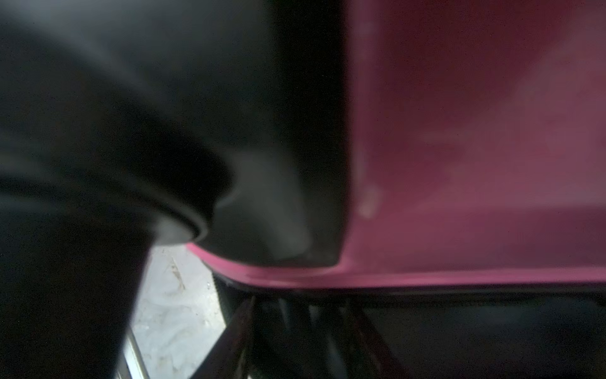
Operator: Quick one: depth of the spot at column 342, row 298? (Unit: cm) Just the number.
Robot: 11.1
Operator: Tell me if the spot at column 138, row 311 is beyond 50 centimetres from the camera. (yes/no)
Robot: no
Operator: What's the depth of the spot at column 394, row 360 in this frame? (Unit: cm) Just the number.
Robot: 6.2
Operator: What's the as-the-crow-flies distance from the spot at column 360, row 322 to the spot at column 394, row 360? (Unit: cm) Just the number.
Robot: 1.6
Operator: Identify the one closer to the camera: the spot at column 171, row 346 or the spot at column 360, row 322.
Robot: spot at column 360, row 322
